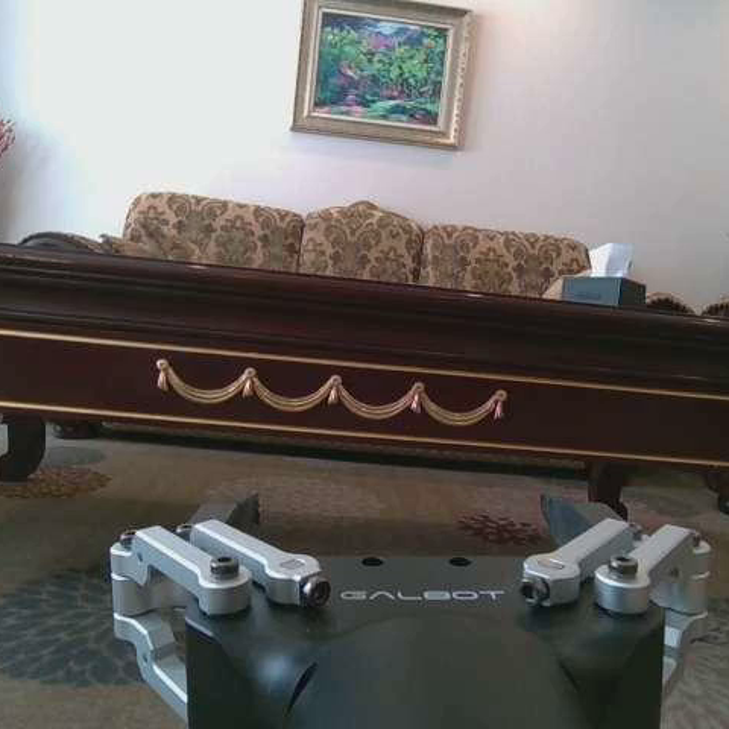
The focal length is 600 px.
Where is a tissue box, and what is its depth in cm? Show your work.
Location: (586, 289)
Edge pixels: (562, 291), (644, 291)
Size in the image = 644 - 562 = 82 px
Real size ~ 14.8 cm
Distance = focal length * real size / size in the image = 600 * 14.8 / 82 = 108.3 cm
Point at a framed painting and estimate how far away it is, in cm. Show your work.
Location: (381, 61)
Edge pixels: (300, 61), (463, 78)
Size in the image = sqrt((463 - 300)**2 + (78 - 61)**2) = 164 px
Real size ~ 77.5 cm
Distance = focal length * real size / size in the image = 600 * 77.5 / 164 = 283.5 cm
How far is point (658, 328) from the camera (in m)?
0.764
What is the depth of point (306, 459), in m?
1.970
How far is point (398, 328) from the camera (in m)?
0.763
